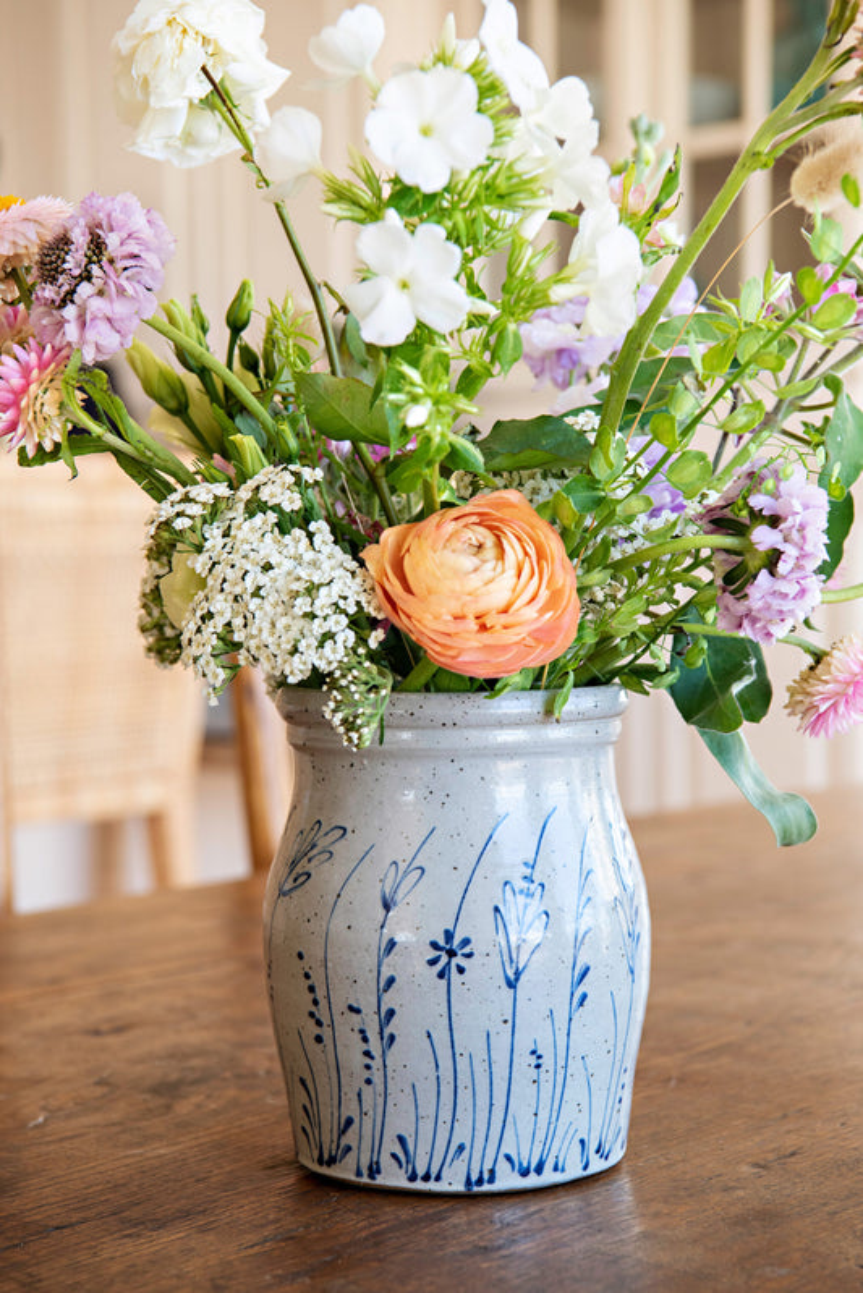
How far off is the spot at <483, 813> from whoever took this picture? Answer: 79 cm
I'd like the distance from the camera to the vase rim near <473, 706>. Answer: 78 cm
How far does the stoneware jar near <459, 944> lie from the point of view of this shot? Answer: 78 cm
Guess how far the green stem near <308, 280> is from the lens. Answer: 77 cm
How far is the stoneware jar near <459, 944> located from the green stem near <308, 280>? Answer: 24 cm
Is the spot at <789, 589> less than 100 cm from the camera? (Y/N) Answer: Y
